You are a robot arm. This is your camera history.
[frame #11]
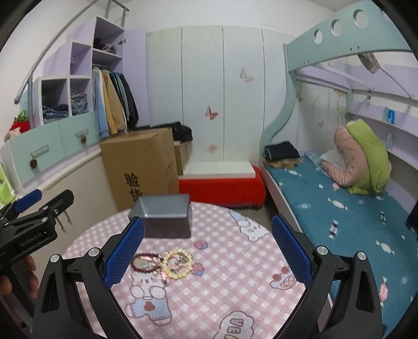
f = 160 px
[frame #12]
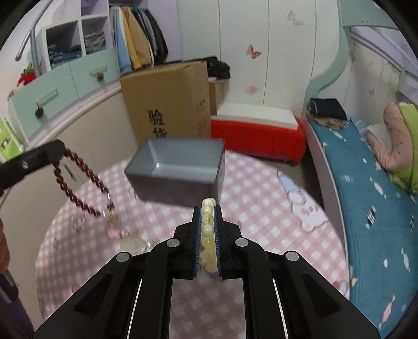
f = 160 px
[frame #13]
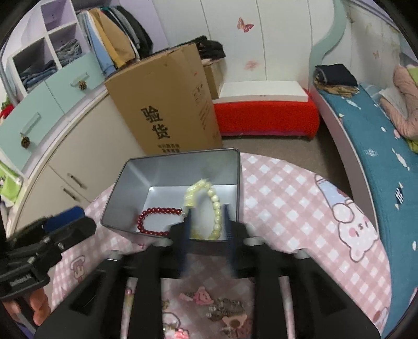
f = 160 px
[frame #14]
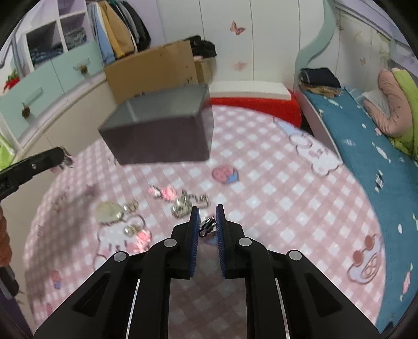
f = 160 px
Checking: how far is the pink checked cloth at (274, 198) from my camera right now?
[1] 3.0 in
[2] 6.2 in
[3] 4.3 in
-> 2
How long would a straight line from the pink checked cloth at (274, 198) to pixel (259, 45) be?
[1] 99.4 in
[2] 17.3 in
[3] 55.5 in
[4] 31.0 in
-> 3
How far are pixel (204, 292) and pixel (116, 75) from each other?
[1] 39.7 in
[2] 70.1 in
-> 1
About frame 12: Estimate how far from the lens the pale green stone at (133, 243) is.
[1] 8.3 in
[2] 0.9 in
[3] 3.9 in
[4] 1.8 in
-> 1
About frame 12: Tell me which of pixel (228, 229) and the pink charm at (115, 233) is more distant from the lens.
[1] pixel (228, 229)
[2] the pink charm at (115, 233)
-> 2
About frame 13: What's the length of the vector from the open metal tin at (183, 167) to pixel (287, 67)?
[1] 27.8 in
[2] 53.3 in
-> 2
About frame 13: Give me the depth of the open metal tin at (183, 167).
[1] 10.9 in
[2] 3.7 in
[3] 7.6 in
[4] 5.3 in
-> 3
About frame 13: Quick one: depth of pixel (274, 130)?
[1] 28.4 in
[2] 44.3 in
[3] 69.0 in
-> 2
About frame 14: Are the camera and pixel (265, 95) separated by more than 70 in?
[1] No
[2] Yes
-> 1
